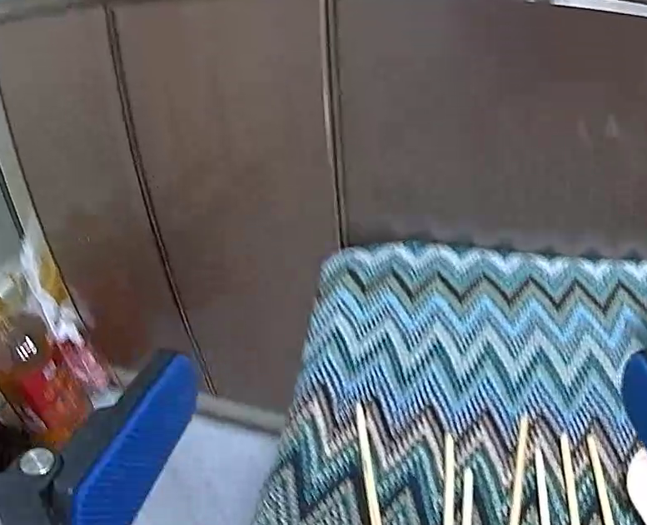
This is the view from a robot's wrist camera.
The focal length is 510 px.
Prompt: From the camera's point of view, is point (116,275) more than 200cm away?
Response: Nope

Prompt: Which one's further back, point (539,368) or point (343,293)? Tell me briefly.
Response: Probably point (343,293).

Prompt: what depth is point (428,272) at
Tell me briefly.
Response: 49cm.

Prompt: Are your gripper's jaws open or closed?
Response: Open

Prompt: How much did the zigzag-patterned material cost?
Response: I can't tell from the photo.

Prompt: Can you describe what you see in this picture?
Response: Blue gripper jaws are over a surface with a colourful zigzag pattern and several thin pale sticks on it, with a brown panelled wall behind and a bottle and other items off to the left.

Prompt: Which has the larger depth value, point (82,225) or the zigzag-patterned cloth seen at (460,334)? Answer in a sentence.
Response: I think point (82,225).

